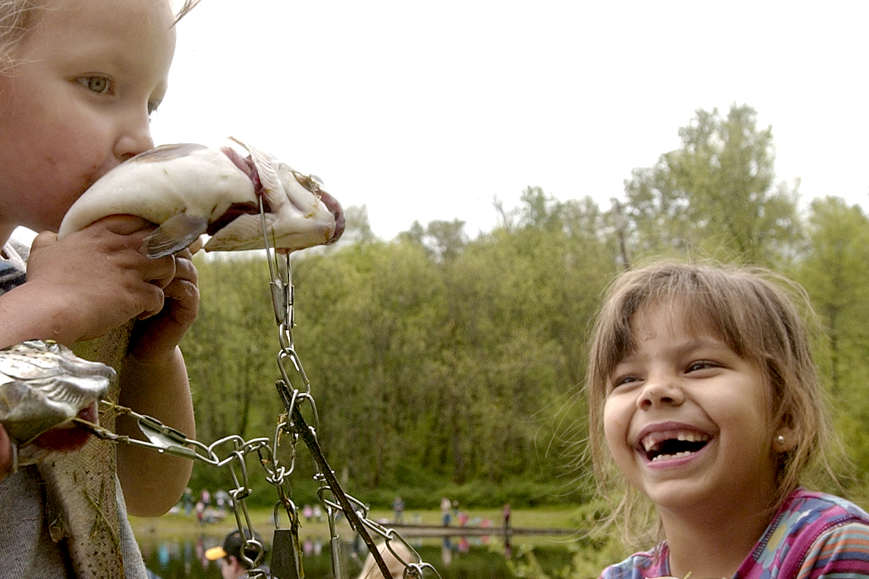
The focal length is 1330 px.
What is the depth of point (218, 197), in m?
0.737
